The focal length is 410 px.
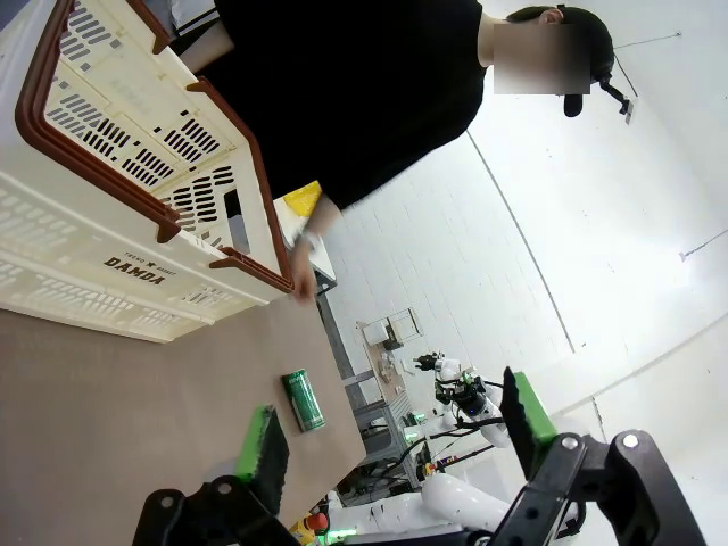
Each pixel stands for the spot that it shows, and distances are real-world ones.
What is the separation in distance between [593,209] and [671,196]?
1086mm

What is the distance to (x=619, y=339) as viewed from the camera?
3.852m

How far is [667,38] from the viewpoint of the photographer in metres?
3.264

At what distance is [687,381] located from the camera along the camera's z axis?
11.535 feet

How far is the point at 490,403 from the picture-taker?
3.901 ft

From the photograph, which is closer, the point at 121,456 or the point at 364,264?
the point at 121,456

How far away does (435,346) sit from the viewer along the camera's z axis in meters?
4.394

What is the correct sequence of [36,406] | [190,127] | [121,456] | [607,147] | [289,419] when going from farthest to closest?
[607,147], [289,419], [190,127], [121,456], [36,406]

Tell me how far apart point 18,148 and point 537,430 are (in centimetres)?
25.2

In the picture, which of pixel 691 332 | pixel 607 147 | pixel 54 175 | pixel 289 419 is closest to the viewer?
pixel 54 175

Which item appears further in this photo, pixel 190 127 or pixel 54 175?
pixel 190 127

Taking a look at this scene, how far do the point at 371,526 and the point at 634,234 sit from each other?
4398 millimetres

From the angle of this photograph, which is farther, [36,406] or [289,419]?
[289,419]

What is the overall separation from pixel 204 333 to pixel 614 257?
4.526 meters

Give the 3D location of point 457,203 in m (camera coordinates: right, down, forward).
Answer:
(1.064, -0.887, 4.579)

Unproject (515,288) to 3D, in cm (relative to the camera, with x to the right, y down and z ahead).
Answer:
(163.3, 8.3, 426.0)

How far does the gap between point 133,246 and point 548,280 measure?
445.6 cm

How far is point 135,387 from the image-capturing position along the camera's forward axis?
1.403 feet

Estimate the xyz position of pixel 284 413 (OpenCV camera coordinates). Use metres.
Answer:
(-0.161, 0.268, 0.793)

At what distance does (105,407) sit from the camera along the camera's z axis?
36.5cm

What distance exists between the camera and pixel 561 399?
3940mm

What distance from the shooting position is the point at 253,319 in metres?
0.832

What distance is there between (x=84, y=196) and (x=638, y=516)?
28.9cm
